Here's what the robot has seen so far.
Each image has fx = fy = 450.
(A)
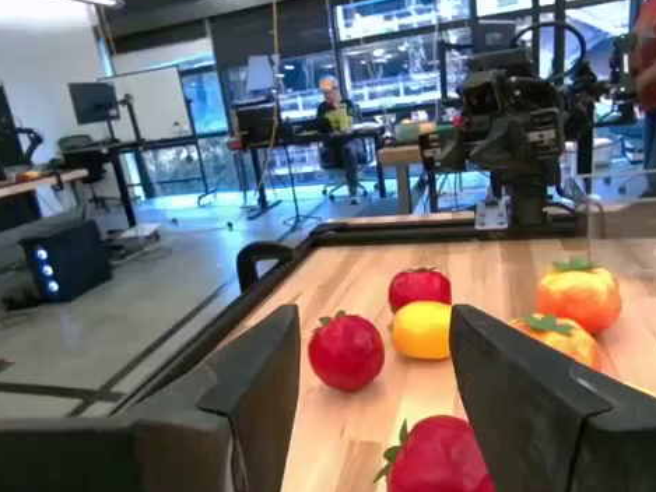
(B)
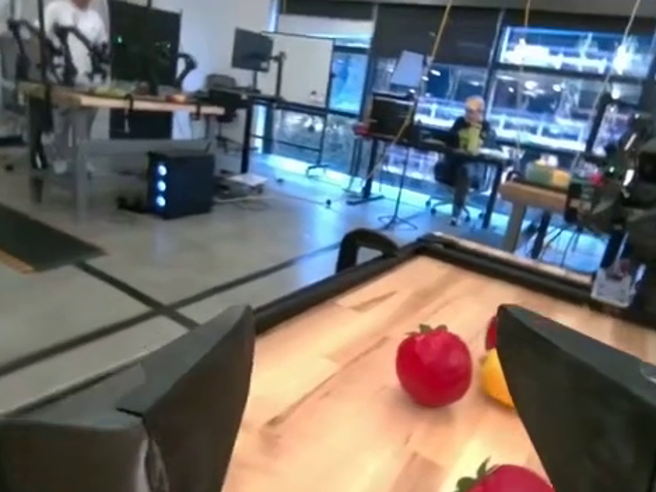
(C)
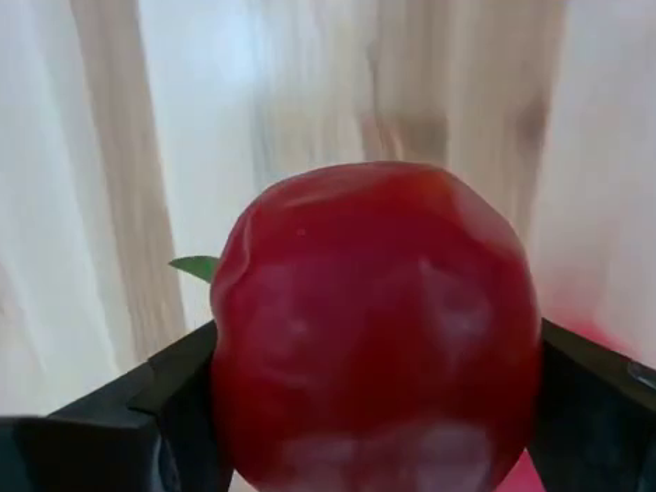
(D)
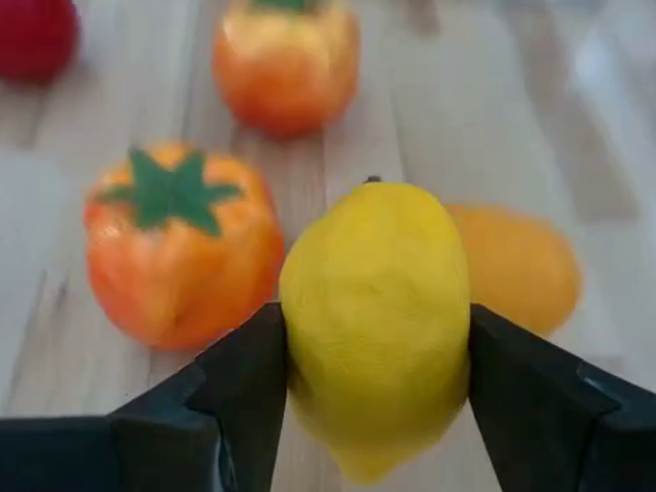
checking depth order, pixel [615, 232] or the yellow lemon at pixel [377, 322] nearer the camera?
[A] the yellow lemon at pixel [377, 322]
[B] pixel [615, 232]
A

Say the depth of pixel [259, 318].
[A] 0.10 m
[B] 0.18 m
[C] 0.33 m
A

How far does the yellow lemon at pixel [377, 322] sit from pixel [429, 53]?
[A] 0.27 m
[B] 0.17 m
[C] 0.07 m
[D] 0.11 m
A

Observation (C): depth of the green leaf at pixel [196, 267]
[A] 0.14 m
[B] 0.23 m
B

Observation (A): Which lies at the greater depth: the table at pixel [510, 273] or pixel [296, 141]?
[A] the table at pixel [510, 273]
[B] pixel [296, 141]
B

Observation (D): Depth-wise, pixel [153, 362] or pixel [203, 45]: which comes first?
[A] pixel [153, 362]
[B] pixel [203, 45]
A

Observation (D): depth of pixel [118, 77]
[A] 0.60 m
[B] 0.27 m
B

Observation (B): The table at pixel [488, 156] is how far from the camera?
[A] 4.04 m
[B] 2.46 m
A

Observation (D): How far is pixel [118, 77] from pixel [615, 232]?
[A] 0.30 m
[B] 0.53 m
A

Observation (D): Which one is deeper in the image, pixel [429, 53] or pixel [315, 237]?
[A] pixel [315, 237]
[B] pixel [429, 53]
B

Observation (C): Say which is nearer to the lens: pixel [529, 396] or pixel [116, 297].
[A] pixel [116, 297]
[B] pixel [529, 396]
B

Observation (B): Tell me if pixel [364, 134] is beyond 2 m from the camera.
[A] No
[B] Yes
B

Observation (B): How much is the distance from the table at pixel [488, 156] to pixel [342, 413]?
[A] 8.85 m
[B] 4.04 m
B

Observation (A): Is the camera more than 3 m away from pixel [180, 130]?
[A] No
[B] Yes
B

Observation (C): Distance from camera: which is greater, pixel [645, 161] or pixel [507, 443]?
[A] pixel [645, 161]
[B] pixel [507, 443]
A

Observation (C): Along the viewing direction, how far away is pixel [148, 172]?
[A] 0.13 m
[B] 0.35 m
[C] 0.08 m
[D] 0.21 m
D

